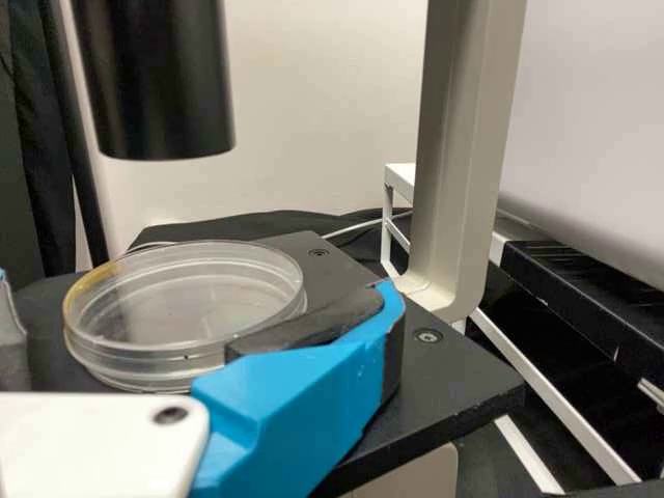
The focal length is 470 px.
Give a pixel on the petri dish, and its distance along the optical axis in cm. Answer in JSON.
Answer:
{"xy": [176, 301], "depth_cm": 17.7}

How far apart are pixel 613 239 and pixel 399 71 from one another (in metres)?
0.706

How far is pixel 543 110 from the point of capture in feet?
1.008

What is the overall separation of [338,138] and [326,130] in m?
0.029

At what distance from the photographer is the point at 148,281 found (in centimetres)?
18.8

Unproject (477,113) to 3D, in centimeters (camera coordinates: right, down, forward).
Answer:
(6.4, -5.6, 20.0)

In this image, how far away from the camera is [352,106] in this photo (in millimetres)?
892

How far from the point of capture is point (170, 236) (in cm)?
85.5

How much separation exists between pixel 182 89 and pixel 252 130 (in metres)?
0.753

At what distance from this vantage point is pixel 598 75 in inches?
10.26

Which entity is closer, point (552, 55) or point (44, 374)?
point (44, 374)

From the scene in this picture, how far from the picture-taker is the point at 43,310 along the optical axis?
0.216 metres

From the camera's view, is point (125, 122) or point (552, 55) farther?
point (552, 55)

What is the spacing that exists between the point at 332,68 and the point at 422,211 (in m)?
0.687

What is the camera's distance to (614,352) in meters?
0.252

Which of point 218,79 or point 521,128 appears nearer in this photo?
point 218,79

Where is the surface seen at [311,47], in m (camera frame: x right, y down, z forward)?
(-0.029, -0.355, 0.838)

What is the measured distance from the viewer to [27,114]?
73.0 centimetres
